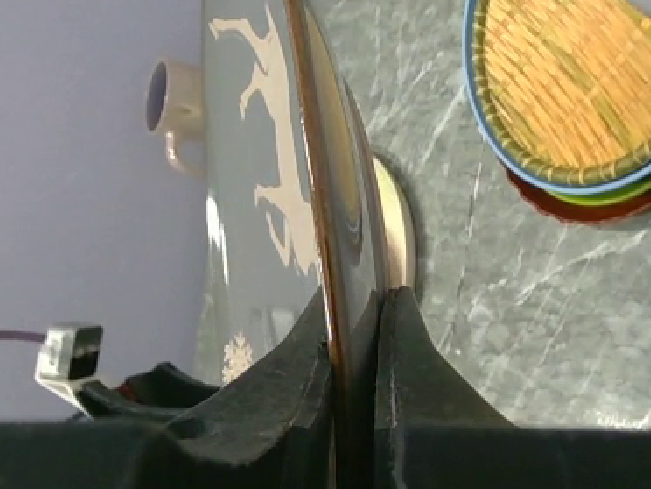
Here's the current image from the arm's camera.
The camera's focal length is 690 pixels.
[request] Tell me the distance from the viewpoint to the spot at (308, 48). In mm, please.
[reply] Around 117 millimetres.
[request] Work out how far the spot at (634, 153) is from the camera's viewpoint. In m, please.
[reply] Roughly 0.329 metres.
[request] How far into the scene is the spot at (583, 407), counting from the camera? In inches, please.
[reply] It's about 15.4 inches away.
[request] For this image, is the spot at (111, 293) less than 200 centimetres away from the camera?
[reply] yep
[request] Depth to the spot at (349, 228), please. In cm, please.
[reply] Its depth is about 12.1 centimetres.
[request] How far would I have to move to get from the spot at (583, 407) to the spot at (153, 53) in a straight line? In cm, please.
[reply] Around 71.3 centimetres.
